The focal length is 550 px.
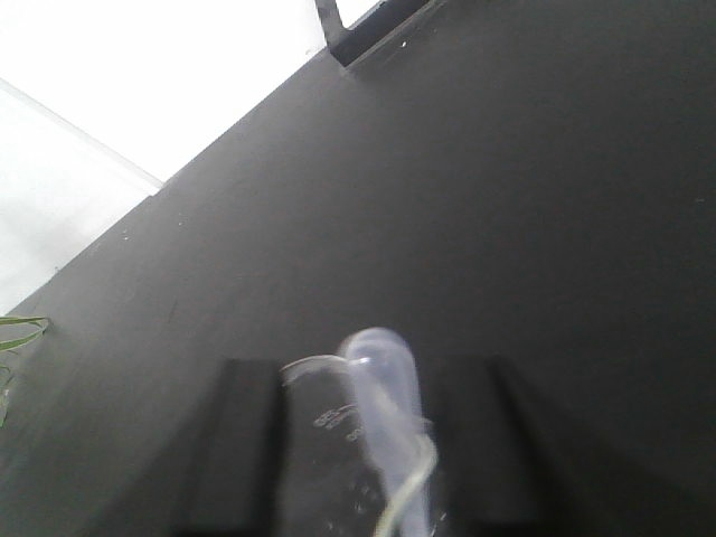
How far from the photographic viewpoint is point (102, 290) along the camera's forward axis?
2.558ft

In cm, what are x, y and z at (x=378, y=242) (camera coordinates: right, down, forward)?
(1.2, -0.6, 33.4)

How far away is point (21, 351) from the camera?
0.956 m

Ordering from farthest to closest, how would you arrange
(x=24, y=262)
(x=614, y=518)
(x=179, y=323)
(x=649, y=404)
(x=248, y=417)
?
1. (x=24, y=262)
2. (x=179, y=323)
3. (x=649, y=404)
4. (x=248, y=417)
5. (x=614, y=518)

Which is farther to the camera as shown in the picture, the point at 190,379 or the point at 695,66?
the point at 190,379

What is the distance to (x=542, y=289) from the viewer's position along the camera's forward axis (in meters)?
0.226

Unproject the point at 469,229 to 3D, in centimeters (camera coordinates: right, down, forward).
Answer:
(5.6, -1.1, 28.0)

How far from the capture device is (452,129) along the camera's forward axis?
34.3 centimetres

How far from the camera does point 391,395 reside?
229 mm

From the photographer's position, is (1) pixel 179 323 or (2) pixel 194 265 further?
(2) pixel 194 265

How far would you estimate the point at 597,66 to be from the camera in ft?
0.911

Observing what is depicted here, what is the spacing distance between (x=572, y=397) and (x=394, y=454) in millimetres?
65

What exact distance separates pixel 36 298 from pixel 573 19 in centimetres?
113.8

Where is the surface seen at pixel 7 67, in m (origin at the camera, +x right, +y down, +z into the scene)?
(-0.458, -0.240, 0.724)

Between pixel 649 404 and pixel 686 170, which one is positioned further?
pixel 686 170

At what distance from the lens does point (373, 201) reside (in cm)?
36.5

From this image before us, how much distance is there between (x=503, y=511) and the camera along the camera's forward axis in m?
0.070

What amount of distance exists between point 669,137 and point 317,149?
1.028ft

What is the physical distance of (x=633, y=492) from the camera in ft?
0.220

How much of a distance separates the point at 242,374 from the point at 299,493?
14.7 cm

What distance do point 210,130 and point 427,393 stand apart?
61.6 centimetres

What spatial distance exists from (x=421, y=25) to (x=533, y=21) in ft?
0.478

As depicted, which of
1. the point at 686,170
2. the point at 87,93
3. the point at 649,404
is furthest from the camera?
the point at 87,93
